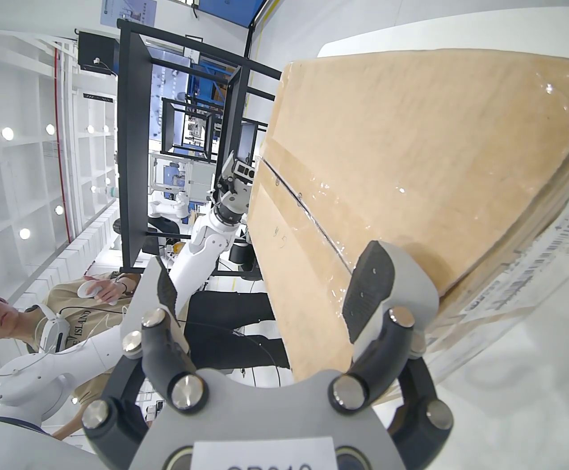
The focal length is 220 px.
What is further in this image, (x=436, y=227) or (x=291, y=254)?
(x=291, y=254)

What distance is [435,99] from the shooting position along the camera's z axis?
10.6 cm

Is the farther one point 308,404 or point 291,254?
point 291,254

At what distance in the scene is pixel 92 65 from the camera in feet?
9.274

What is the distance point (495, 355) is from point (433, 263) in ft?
0.580

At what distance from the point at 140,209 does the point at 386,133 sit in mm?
961

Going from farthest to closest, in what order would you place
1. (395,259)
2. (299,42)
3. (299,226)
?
1. (299,42)
2. (299,226)
3. (395,259)

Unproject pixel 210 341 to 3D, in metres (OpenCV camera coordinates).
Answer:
(-0.291, 0.419, 0.825)

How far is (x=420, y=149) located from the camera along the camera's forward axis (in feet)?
0.347

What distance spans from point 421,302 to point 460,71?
105mm

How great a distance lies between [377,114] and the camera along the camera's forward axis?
13.3 cm

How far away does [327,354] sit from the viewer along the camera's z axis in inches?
6.40

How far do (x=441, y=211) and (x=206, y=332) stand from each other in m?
0.911

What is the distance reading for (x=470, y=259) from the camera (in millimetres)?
92

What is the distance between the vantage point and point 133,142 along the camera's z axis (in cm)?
69.2

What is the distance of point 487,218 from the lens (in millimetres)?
86

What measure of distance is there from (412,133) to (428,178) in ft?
0.093

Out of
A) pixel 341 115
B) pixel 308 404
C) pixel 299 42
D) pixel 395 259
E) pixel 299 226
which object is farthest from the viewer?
pixel 299 42

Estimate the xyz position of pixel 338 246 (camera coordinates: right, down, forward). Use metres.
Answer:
(0.039, 0.010, 0.162)

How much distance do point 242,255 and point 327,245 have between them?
1.386 m

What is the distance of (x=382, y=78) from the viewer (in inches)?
5.35

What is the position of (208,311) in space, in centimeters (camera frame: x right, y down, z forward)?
(-30.4, 31.1, 84.5)

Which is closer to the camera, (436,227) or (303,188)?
(436,227)
